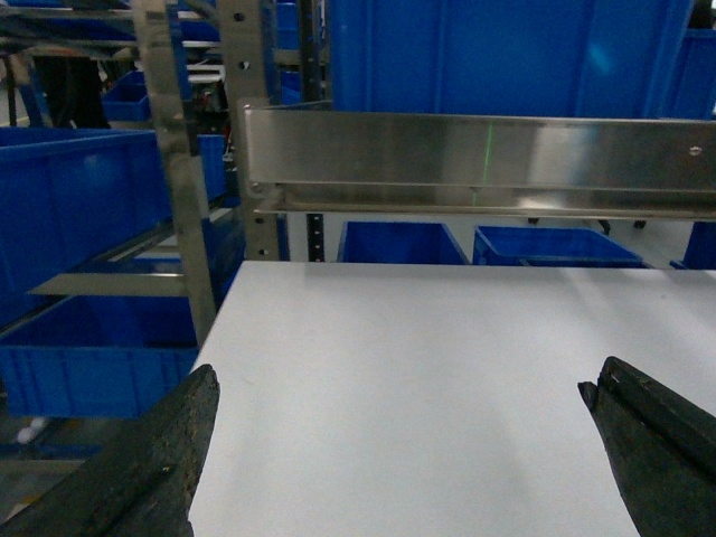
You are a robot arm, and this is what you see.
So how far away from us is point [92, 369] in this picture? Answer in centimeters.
~89.7 centimeters
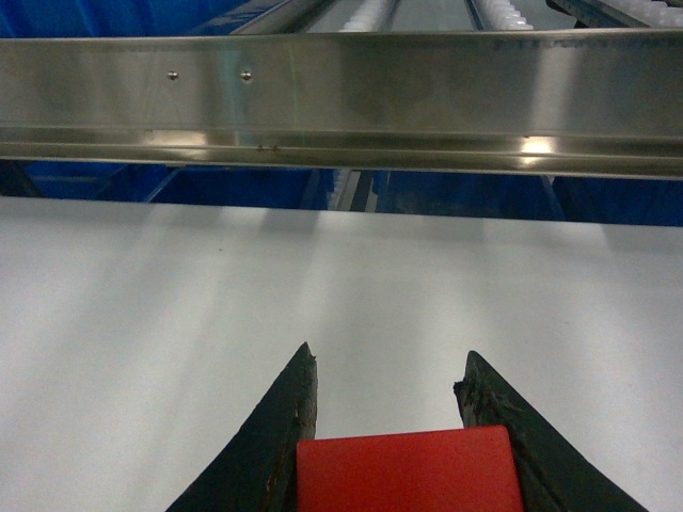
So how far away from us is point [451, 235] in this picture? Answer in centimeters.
~41.1 centimeters
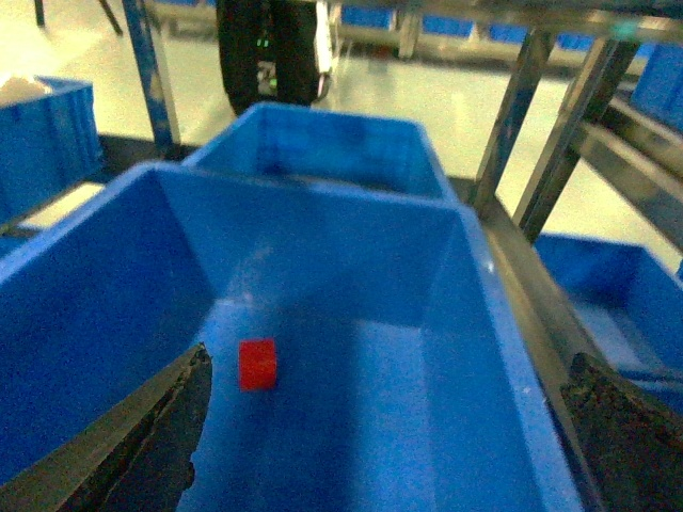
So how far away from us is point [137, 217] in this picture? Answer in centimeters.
~42.9 centimeters
